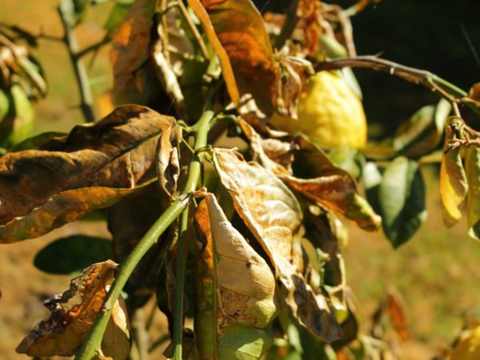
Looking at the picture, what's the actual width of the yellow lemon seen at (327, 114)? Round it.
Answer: 3 inches
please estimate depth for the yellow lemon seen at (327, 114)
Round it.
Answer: 31 inches
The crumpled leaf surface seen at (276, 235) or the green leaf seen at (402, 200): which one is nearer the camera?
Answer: the crumpled leaf surface
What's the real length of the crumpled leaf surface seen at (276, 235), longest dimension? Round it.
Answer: 5 inches
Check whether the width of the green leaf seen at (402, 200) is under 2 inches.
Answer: yes
